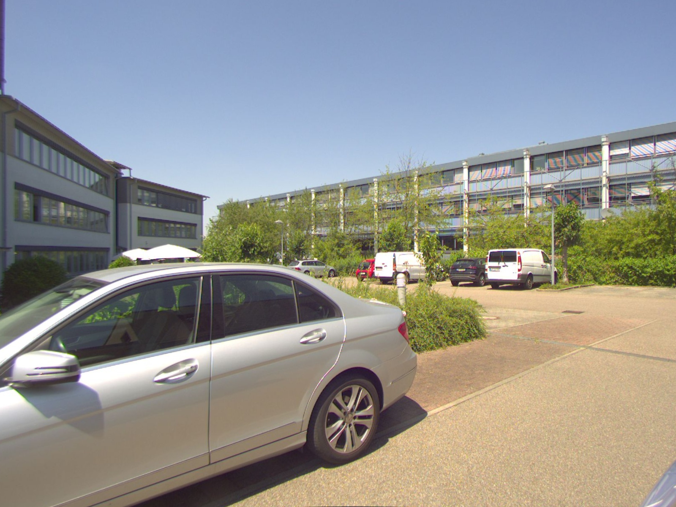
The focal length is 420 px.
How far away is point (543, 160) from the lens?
131ft

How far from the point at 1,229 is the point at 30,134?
6.44 metres

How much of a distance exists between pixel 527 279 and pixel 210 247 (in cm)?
1419

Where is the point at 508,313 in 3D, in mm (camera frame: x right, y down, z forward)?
(4620, 1573, 11195)

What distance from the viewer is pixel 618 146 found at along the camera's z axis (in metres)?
30.0

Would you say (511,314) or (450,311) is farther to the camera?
(511,314)

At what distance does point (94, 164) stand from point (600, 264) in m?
37.2

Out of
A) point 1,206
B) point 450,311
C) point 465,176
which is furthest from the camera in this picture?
point 465,176

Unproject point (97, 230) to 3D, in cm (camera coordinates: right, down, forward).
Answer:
(-2028, -187, 3631)

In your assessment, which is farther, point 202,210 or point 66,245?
point 202,210

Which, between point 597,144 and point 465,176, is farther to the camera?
point 465,176

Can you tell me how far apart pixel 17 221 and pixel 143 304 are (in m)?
24.7

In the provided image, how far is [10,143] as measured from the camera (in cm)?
2214

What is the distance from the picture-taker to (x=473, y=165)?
3917 cm

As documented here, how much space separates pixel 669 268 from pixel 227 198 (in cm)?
4223

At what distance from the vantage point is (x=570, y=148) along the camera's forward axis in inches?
1284

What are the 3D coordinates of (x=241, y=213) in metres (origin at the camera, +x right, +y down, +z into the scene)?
(-10.94, -4.45, 48.17)

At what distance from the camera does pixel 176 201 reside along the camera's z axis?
52.6 meters

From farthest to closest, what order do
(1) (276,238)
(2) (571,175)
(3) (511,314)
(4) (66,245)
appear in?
(1) (276,238) > (2) (571,175) > (4) (66,245) > (3) (511,314)

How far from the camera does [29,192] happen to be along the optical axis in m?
24.6

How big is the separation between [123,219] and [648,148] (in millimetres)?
46308

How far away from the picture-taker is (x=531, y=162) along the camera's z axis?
34.6m

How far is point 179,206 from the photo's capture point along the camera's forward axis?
174 ft
